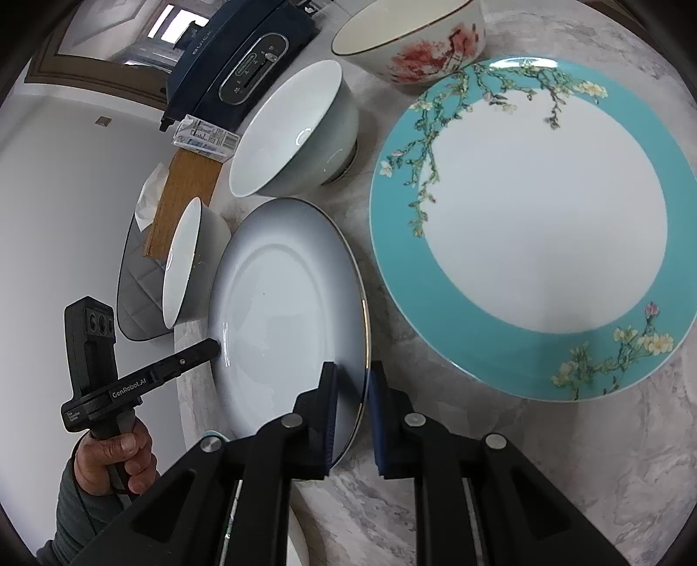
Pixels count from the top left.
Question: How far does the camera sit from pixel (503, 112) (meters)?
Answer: It's about 0.105 m away.

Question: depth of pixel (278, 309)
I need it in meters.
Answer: It's roughly 0.192 m from the lens.

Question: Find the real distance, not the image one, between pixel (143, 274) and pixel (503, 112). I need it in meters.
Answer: That's roughly 0.886 m.

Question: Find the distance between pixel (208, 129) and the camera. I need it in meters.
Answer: About 0.314 m.

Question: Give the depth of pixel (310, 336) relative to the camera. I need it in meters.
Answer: The depth is 0.165 m.

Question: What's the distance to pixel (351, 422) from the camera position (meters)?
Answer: Roughly 0.124 m.

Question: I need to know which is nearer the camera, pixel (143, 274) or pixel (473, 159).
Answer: Pixel (473, 159), it seems.

